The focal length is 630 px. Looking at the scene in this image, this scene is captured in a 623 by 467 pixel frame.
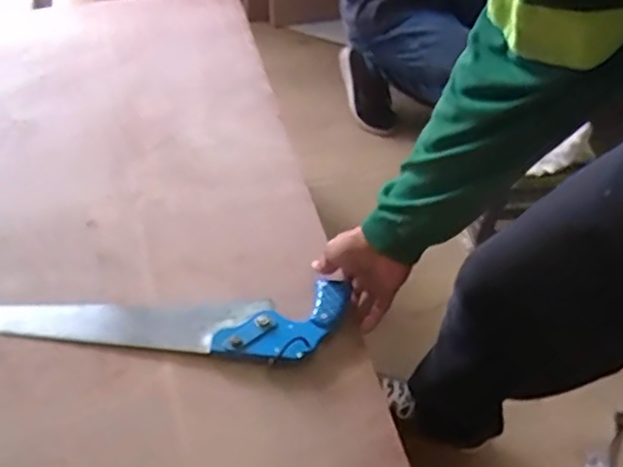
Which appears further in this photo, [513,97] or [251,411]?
[251,411]

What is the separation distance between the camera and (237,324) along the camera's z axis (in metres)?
0.740

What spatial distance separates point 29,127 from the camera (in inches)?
37.75

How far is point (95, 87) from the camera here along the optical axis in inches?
40.27

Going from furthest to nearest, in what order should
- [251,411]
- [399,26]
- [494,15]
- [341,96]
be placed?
[341,96] → [399,26] → [251,411] → [494,15]

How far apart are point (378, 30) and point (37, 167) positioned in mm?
825

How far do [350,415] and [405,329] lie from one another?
0.622 metres

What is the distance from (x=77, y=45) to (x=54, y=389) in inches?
25.55

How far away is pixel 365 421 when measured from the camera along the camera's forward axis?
2.244 ft

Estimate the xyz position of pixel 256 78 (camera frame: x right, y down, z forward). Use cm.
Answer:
(-9.4, -25.1, 104.8)

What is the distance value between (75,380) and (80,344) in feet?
0.154

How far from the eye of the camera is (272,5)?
1.887 meters

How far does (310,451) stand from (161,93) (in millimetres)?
632

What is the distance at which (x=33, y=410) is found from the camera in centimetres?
65.6

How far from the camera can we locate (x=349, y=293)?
0.787 metres

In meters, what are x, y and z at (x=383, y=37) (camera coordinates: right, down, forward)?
(0.146, -0.417, 1.419)

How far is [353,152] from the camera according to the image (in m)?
1.507

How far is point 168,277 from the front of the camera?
80.1cm

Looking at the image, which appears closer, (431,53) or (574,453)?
(574,453)

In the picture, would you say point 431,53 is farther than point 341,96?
No

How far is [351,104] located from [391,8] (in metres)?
0.261

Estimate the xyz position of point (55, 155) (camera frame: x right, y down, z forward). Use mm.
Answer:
(-387, -118, 922)

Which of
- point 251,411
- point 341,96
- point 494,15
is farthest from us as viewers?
point 341,96
